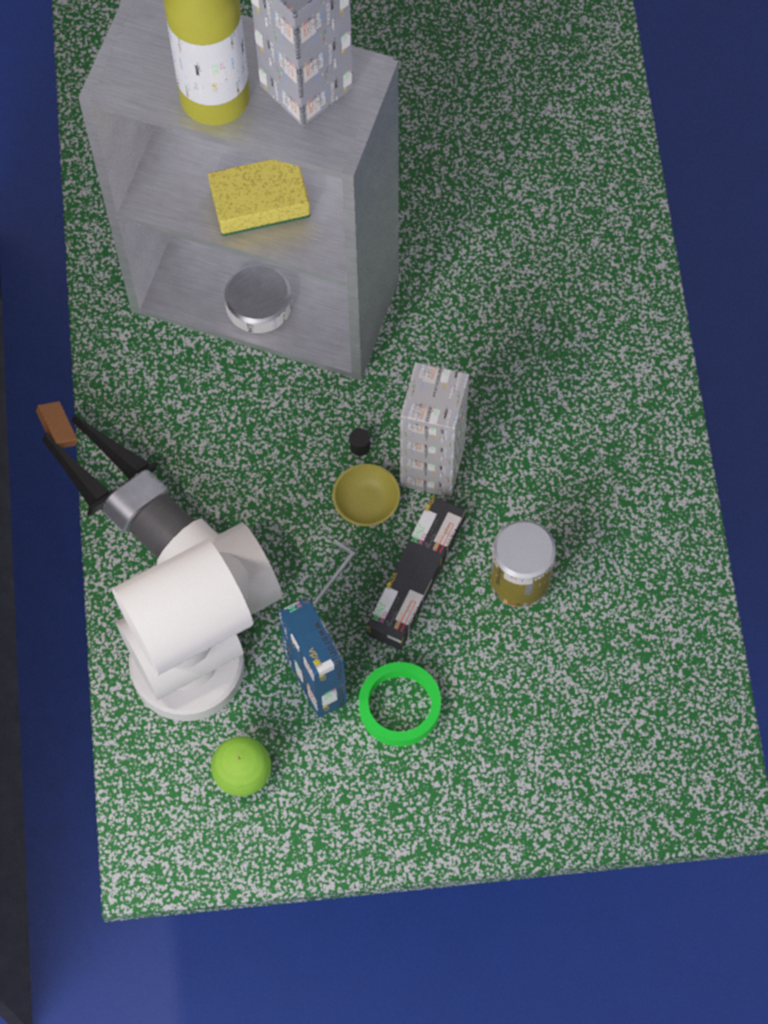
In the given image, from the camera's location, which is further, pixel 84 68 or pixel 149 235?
pixel 84 68

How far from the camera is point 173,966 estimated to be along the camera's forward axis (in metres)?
3.222

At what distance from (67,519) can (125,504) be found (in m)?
0.842

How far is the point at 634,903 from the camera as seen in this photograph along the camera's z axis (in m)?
3.252

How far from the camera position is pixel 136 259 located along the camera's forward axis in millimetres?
2773

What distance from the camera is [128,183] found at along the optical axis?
2639 millimetres

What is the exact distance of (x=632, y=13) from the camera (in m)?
3.039

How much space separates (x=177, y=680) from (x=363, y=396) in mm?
484

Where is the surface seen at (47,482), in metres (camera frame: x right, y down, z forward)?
(-0.532, -0.047, 3.510)

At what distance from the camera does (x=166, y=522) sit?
8.724ft

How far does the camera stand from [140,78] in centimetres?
241.3

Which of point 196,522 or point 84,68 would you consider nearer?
point 196,522

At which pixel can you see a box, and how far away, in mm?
(416,573), 2694 mm

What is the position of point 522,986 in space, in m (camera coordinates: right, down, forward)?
(0.200, 0.685, 3.208)

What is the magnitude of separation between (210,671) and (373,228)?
54.9cm

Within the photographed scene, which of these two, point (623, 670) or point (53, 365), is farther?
point (53, 365)

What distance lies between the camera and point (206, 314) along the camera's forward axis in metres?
2.856

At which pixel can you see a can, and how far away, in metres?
(522,563), 2.621 metres

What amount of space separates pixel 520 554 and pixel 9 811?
0.962m
